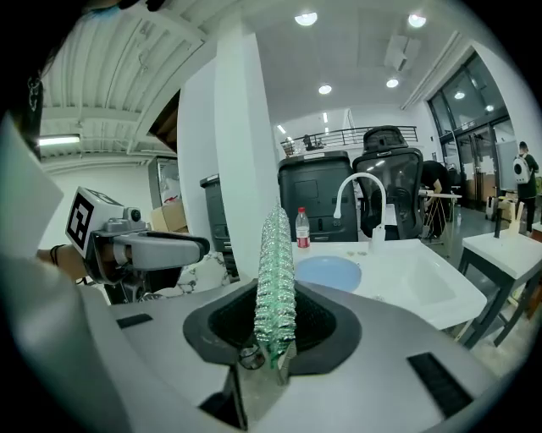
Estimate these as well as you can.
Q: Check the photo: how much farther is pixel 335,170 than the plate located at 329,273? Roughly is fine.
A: 13 inches
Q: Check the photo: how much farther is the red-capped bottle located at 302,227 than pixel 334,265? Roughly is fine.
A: 4 inches
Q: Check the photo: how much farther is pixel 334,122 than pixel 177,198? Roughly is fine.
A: 127 inches
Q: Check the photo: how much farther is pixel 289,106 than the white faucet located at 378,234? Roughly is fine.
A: 158 inches
